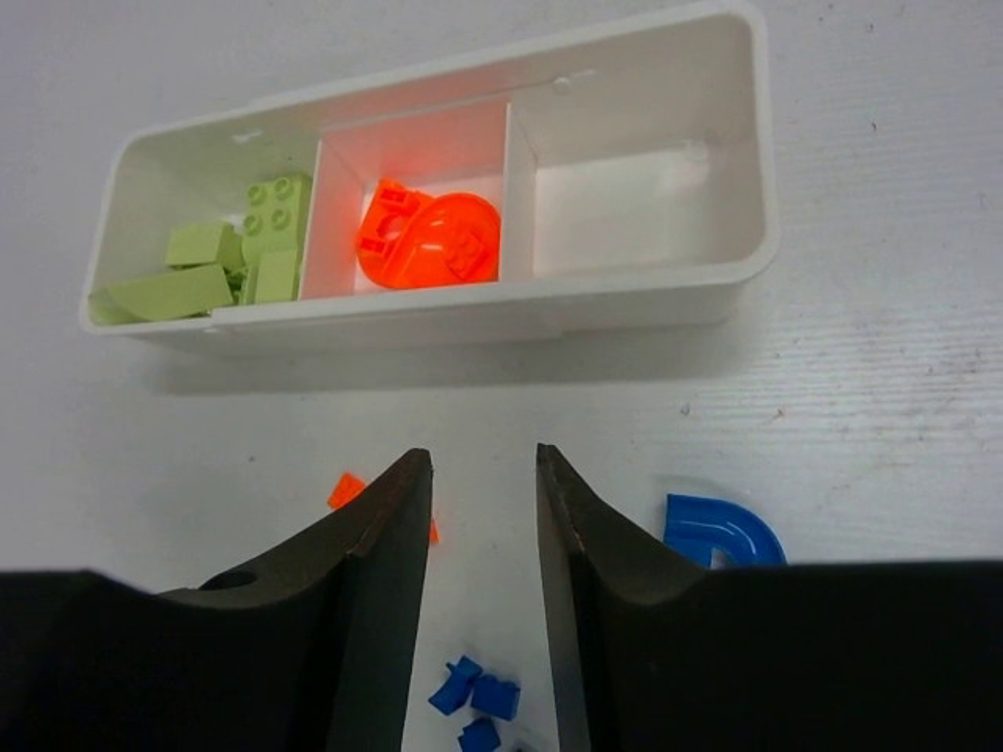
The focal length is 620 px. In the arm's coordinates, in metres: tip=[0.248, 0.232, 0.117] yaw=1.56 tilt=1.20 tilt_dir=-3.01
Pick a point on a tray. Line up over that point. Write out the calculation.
Tray: pixel (737, 274)
Spot straight below the gripper: (578, 502)
Error right in the image ≈ 0.063 m
Error up in the image ≈ 0.054 m
Image right, in the arm's axes = (cos(yaw), sin(yaw)) = (cos(1.56), sin(1.56)) = (0.011, 1.000)
Image up, in the arm's axes = (-sin(yaw), cos(yaw)) = (-1.000, 0.011)
Move = error right * image right + error up * image up = 0.063 * (0.011, 1.000) + 0.054 * (-1.000, 0.011) = (-0.053, 0.064) m
New position = tip + move = (0.248, 0.232) + (-0.053, 0.064) = (0.195, 0.296) m
Distance to move = sqrt((-0.053)^2 + 0.064^2) = 0.083 m
Lined up already (within 0.02 m)? 0.083 >= 0.02, so no
